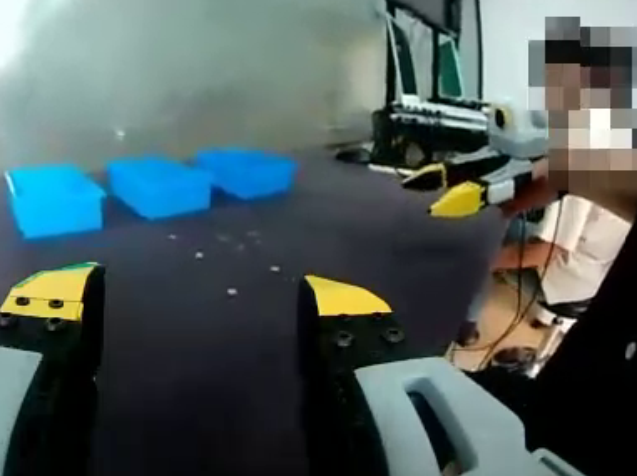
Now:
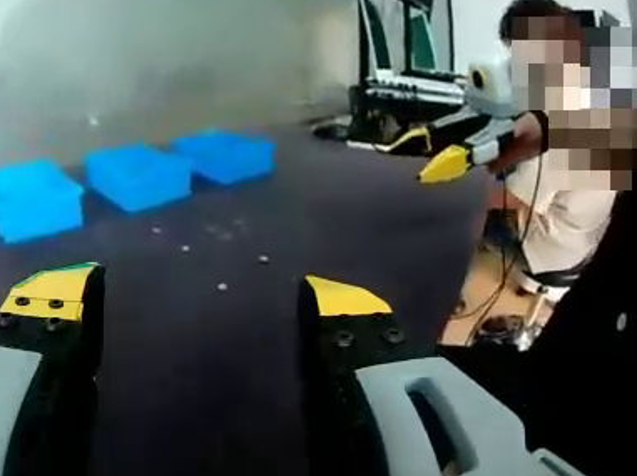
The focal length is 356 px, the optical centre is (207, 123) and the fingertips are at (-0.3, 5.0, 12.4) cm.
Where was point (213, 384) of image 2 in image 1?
[212, 382]
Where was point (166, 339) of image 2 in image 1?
[171, 337]
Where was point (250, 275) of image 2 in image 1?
[259, 282]
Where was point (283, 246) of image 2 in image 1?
[295, 259]
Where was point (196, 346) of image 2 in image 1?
[199, 345]
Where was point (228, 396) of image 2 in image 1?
[229, 397]
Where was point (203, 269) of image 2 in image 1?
[214, 275]
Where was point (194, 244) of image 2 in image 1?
[208, 252]
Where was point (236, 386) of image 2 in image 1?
[235, 386]
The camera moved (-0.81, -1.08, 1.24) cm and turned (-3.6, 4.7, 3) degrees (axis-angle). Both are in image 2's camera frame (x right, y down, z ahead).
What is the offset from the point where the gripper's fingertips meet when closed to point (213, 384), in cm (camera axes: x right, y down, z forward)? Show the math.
In image 1: (212, 382)
Lens distortion: too large to triangulate
Estimated depth ≈ 18.2 cm
Right of the camera ≈ 0.3 cm
Down from the camera ≈ 16.8 cm
From the fingertips = (right, down, depth) - fingertips = (0.3, 16.8, 18.2) - (-0.3, 5.0, 12.4) = (0.6, 11.8, 5.8) cm
Between the fingers? no
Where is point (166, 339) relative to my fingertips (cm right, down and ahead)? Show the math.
In image 1: (171, 337)
Lens distortion: large, but it has little effect on this depth
Without the rotation = (171, 337) rotated by (3.6, -4.7, -3) degrees = (153, 312)
Disparity in y = 312 - 339 = -27 px
Pixels from centre = 312 - 123 = 189 px
Depth = (focal length * move down - pixels from centre * move ahead) / disparity = (356 * (-1.08) - 189 * 1.24) / (-27) = (-384.48 - 234.36) / (-27) = -618.84 / (-27) = 22.9 cm
Right of the camera ≈ -3.1 cm
Down from the camera ≈ 16.2 cm
From the fingertips = (right, down, depth) - fingertips = (-3.1, 16.2, 22.9) - (-0.3, 5.0, 12.4) = (-2.8, 11.2, 10.5) cm
Between the fingers? no
